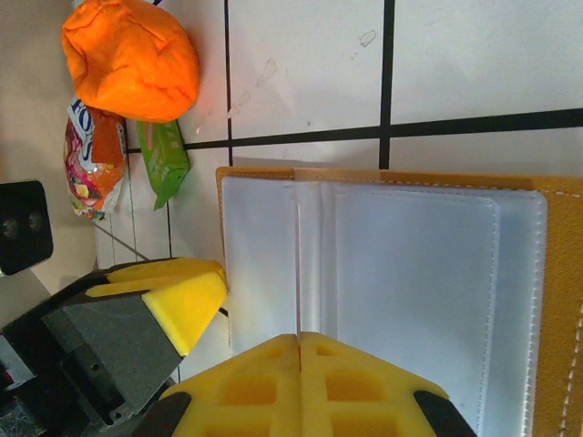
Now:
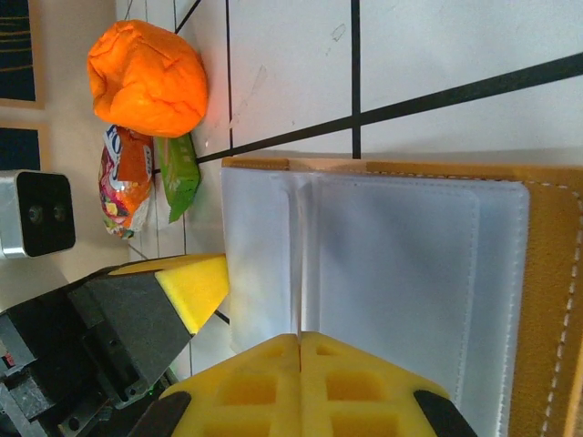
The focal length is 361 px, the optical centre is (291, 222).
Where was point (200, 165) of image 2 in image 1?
[189, 151]
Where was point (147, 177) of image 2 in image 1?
[122, 158]
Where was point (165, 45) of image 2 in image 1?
[156, 24]
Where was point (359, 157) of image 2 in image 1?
[386, 167]
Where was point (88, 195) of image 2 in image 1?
[45, 170]
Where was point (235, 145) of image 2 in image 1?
[235, 136]
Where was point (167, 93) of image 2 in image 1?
[160, 78]
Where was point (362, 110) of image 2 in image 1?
[392, 122]
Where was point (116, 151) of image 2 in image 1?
[84, 128]
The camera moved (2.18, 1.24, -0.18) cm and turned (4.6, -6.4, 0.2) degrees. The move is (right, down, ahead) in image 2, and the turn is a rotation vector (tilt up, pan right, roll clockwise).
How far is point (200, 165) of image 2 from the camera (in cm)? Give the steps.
Match in image 1: (189, 151)
Lens distortion: small
Without the rotation = (189, 151) rotated by (-4.6, 6.4, -0.2) degrees = (232, 182)
Disparity in x = 232 - 200 = 32 px
Pixels from centre = 232 - 291 = -59 px
Depth = (focal length * move right - pixels from centre * move ahead) / disparity = (361 * 2.18 - (-59) * (-0.18)) / 32 = (786.98 - 10.62) / 32 = 776.36 / 32 = 24.3 cm
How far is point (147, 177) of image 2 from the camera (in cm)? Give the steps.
Match in image 1: (122, 158)
Lens distortion: small
Without the rotation = (122, 158) rotated by (-4.6, 6.4, -0.2) degrees = (170, 190)
Disparity in x = 170 - 147 = 23 px
Pixels from centre = 170 - 291 = -121 px
Depth = (focal length * move right - pixels from centre * move ahead) / disparity = (361 * 2.18 - (-121) * (-0.18)) / 23 = (786.98 - 21.78) / 23 = 765.2 / 23 = 33.3 cm
